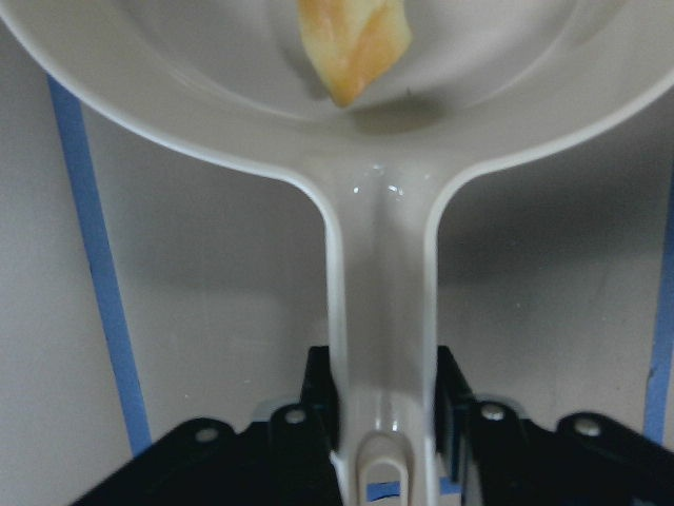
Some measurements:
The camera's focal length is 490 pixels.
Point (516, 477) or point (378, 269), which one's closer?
Point (516, 477).
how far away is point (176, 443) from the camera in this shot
Approx. 10.0 cm.
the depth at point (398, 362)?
Approx. 15.1 cm.
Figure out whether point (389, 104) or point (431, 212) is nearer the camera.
Point (431, 212).
